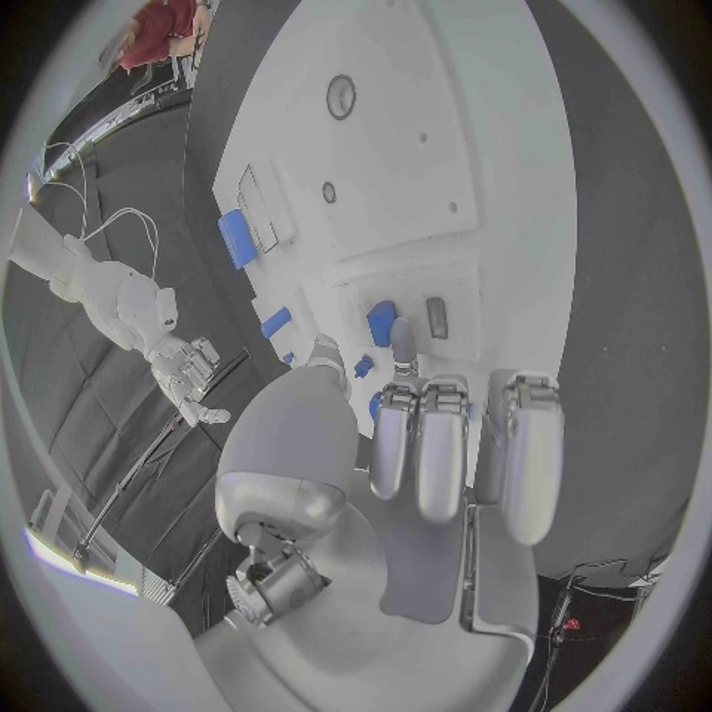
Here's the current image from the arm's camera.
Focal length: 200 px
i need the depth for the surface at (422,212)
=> roughly 0.094 m
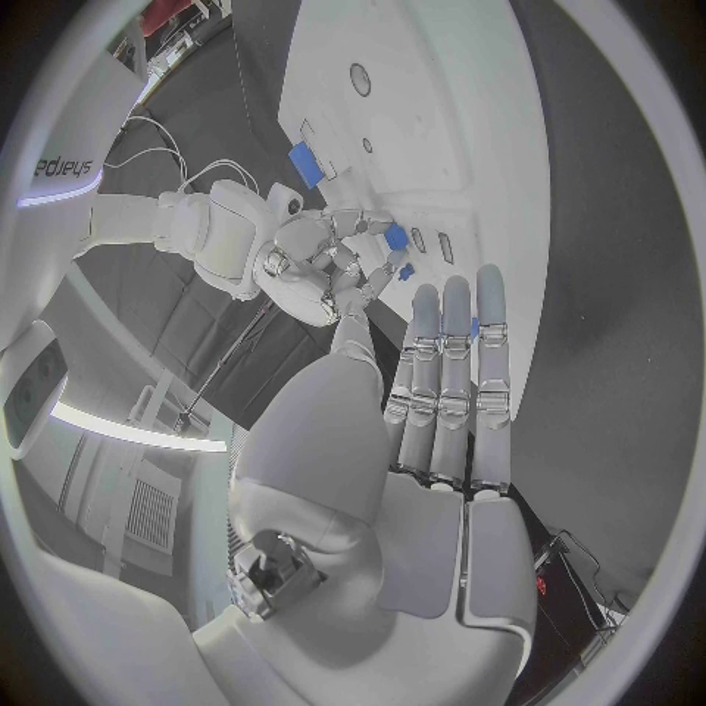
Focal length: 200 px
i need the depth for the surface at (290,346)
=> roughly 1.281 m
